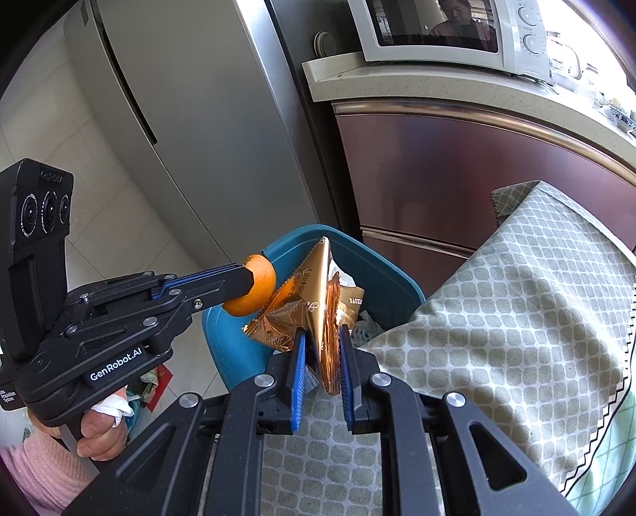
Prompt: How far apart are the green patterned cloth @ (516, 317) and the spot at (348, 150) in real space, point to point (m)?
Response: 0.442

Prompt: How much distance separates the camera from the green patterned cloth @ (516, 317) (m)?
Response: 0.112

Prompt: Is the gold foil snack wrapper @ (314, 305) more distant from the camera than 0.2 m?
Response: nope

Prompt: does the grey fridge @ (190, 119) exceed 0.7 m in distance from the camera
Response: nope

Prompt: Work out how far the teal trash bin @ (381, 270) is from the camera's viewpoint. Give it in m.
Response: 0.237

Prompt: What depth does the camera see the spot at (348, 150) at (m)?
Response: 0.448

